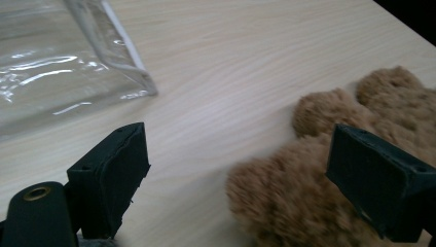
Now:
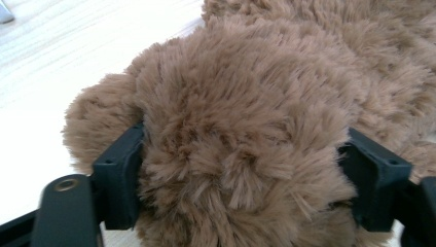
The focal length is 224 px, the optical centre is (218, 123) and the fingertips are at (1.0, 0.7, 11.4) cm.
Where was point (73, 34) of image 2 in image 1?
[195, 108]
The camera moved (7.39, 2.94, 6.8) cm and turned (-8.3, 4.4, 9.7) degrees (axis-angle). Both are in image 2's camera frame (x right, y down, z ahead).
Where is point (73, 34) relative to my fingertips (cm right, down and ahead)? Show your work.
In image 1: (195, 108)
Lens distortion: small
Corrected for the turn = (195, 108) rotated by (8.3, -4.4, -9.7) degrees = (172, 80)
Shift in x = 172 - 73 = 99 px
Pixels from centre = 172 - 218 = -46 px
Depth = (focal length * move right - pixels from centre * move ahead) / shift = (224 * 7.39 - (-46) * 6.8) / 99 = (1655.36 - (-312.8)) / 99 = 1968.16 / 99 = 19.9 cm
Right of the camera ≈ -13.0 cm
Down from the camera ≈ -8.0 cm
Offset = (right, down, depth) - fingertips = (-13.0, -8.0, 19.9) - (1.0, 0.7, 11.4) = (-14.0, -8.7, 8.5) cm
Would the fingertips close on that exact spot? no
